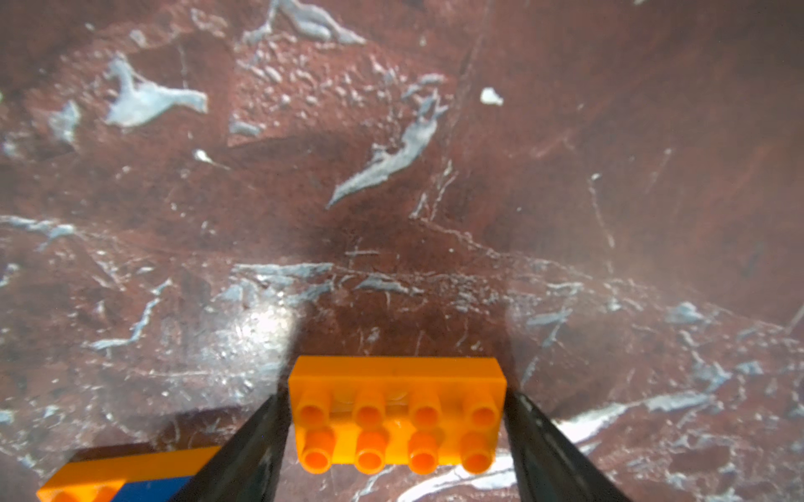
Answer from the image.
Prompt: Estimate the distance between the fingertips and the eight-stud orange brick at 397,417.
Response: 1.2 centimetres.

